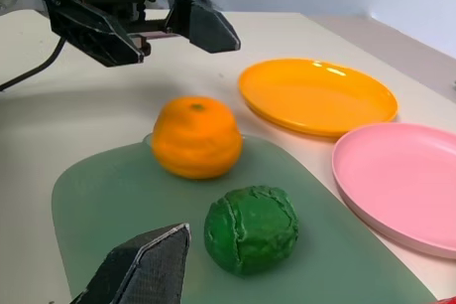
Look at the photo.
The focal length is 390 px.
**Question:** For a 0.04 meters opening, is the round orange fruit at (196, 138) narrow enough?
**Answer:** No

**Question:** Need depth of the round orange fruit at (196, 138) from the camera. In meters, please.
**Answer:** About 0.305 meters

